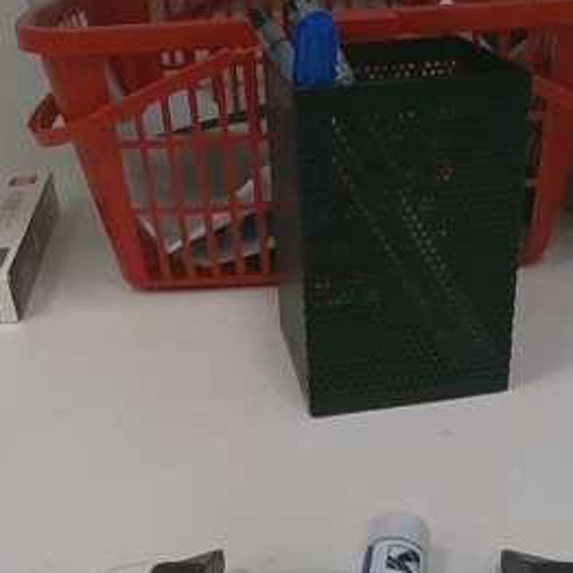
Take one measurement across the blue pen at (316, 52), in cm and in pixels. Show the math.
Actual size ~ 1.9 cm
Endpoints: (316, 14), (316, 86)
Apparent size = 86 - 14 = 72 px
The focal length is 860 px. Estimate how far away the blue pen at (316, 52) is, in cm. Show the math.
Distance from the camera = focal length * actual size / apparent size = 860 * 1.9 / 72 = 22.7 cm
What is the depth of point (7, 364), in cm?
33.9
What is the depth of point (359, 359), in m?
0.29
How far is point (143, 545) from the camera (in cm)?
24.4
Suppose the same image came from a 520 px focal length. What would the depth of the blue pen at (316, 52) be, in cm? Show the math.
Distance from the camera = focal length * actual size / apparent size = 520 * 1.9 / 72 = 13.7 cm
